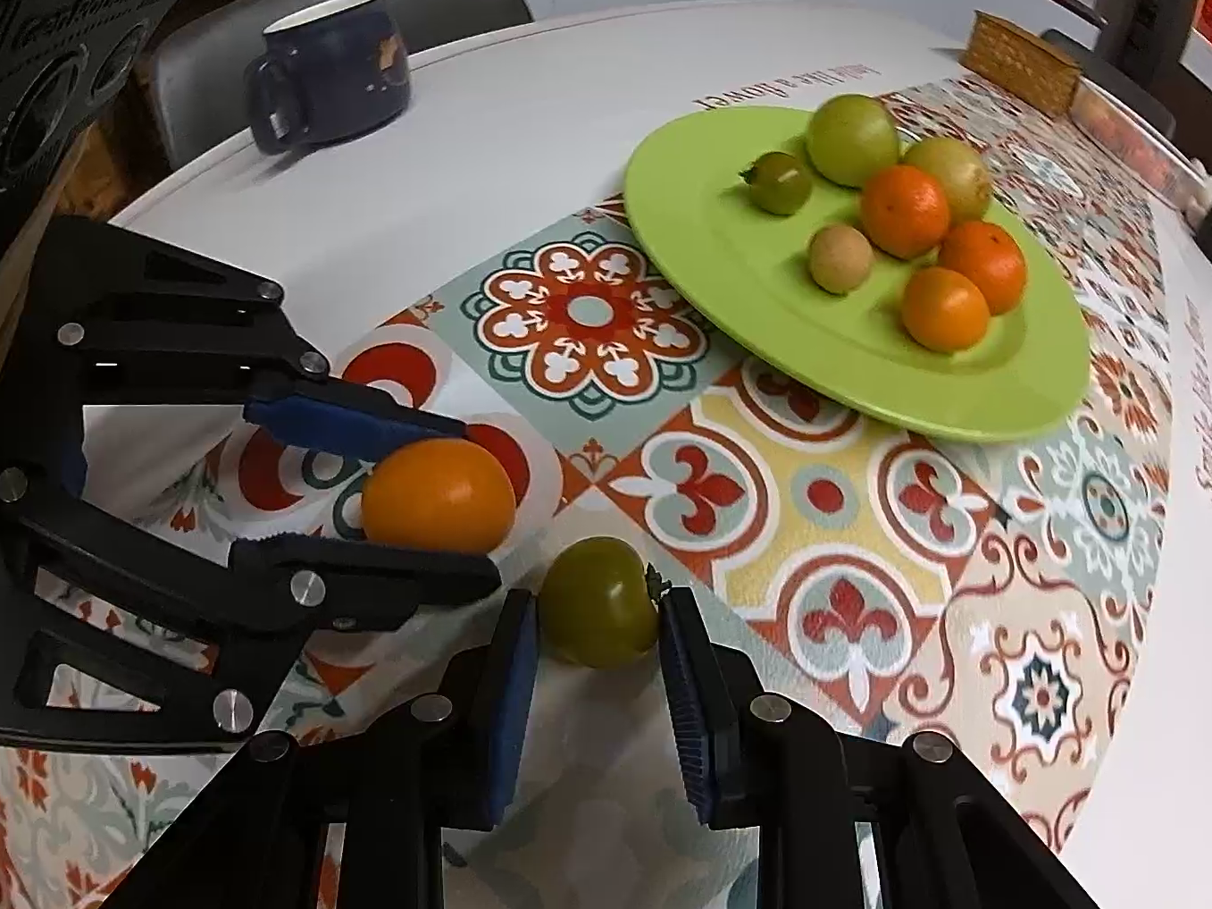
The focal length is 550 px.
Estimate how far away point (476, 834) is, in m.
0.102
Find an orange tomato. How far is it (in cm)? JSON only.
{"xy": [439, 508], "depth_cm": 11.5}
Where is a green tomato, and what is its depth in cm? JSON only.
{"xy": [596, 601], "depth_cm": 10.4}
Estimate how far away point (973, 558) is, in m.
0.138
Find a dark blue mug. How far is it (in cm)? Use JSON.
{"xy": [337, 74], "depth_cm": 22.4}
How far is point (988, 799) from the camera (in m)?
0.050
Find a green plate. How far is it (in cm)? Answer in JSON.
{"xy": [770, 289], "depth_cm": 18.2}
